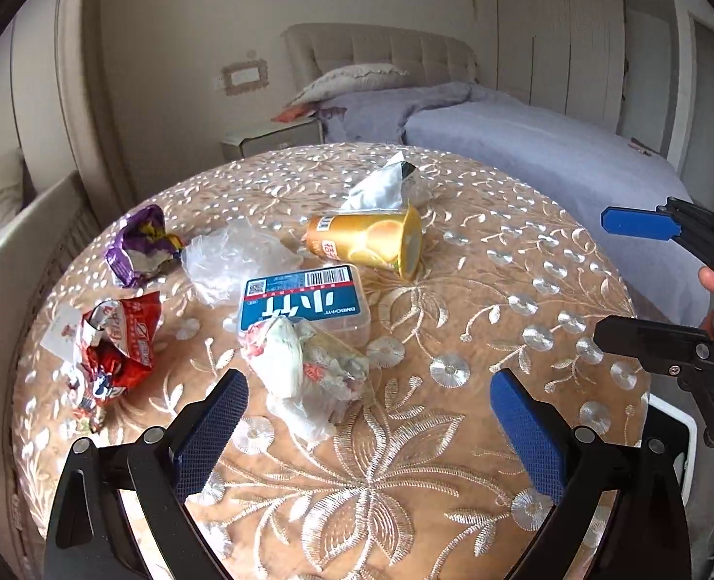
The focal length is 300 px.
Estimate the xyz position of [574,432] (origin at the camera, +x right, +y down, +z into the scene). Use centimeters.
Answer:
(6.2, 4.1, 6.2)

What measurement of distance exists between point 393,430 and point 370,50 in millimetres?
2187

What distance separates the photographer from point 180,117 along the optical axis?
1199 mm

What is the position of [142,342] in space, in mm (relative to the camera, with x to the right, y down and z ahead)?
(-150, 36, 167)

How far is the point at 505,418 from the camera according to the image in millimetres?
90

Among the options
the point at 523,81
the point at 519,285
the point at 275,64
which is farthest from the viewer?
the point at 523,81

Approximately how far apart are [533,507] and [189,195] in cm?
57.5

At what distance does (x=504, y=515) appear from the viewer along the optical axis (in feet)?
0.331

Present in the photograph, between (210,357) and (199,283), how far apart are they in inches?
2.43

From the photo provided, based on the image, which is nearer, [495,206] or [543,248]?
[543,248]

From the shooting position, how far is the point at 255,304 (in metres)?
0.183

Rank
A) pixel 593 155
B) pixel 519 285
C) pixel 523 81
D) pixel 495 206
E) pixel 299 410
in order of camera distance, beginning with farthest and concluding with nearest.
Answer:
pixel 523 81
pixel 593 155
pixel 495 206
pixel 519 285
pixel 299 410

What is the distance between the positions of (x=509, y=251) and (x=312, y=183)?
0.282m

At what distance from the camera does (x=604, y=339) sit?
8.5cm

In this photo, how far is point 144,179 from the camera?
122.6 cm

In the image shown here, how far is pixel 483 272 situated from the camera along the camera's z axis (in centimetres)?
23.8

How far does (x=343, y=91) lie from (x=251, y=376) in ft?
5.134

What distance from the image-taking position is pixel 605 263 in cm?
23.1

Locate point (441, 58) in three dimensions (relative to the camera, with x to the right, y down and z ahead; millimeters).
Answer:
(692, -1952, 1885)

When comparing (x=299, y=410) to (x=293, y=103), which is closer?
(x=299, y=410)

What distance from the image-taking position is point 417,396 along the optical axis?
0.531 feet

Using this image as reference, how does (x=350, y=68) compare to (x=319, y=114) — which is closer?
(x=350, y=68)

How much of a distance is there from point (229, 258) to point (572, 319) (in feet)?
0.882
